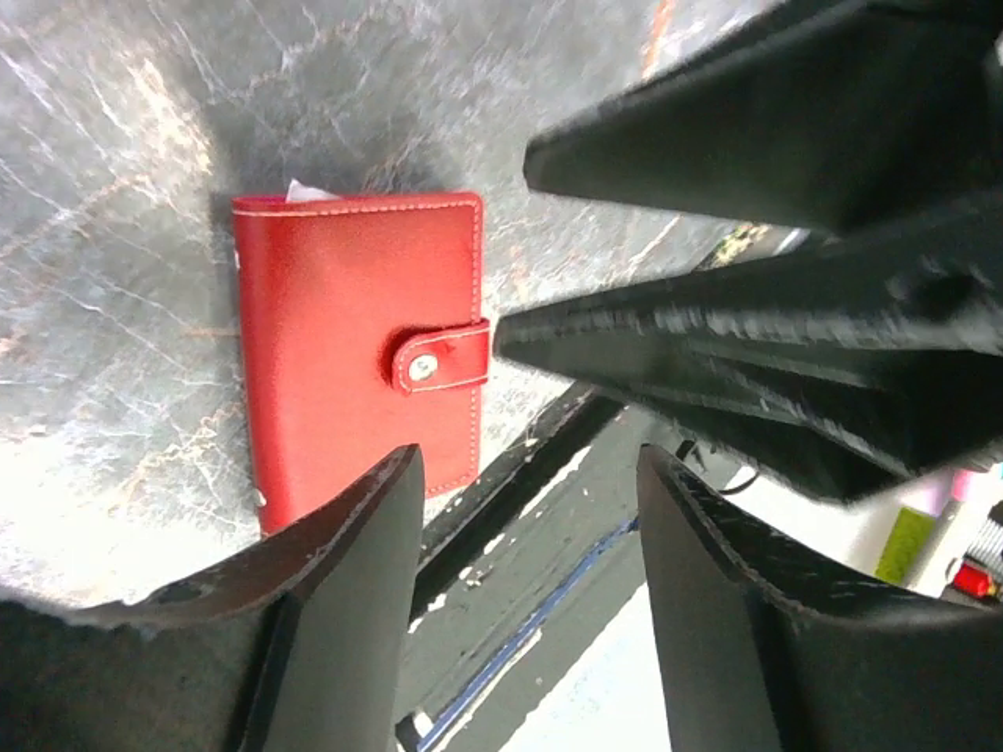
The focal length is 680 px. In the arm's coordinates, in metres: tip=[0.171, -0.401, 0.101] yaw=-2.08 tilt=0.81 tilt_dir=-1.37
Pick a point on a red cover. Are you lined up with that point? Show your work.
Red cover: pixel (359, 267)
Going straight down, the gripper lands at: (368, 361)
Offset right in the image ≈ -0.001 m
Offset up in the image ≈ 0.029 m
Image right, in the arm's axes = (cos(yaw), sin(yaw)) = (cos(-2.08), sin(-2.08)) = (-0.487, -0.873)
Image up, in the arm's axes = (-sin(yaw), cos(yaw)) = (0.873, -0.487)
Move = offset right × image right + offset up × image up = -0.001 × (-0.487, -0.873) + 0.029 × (0.873, -0.487) = (0.026, -0.013) m
Goal = tip + move = (0.171, -0.401) + (0.026, -0.013) = (0.197, -0.414) m
Length of the move = √(0.026² + (-0.013)²) = 0.029 m
Lined up (within 0.02 m)? 0.029 ≥ 0.02, so no
